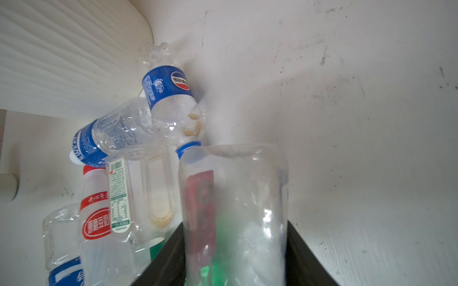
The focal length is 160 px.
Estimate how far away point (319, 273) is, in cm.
6.1
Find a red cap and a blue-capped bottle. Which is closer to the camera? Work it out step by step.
Red cap: at (86, 168), depth ≈ 24.8 cm
Blue-capped bottle: at (175, 109), depth ≈ 18.8 cm
Depths: 18.8 < 24.8
Closer: blue-capped bottle
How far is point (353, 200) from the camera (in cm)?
15.7
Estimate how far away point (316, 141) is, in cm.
17.4
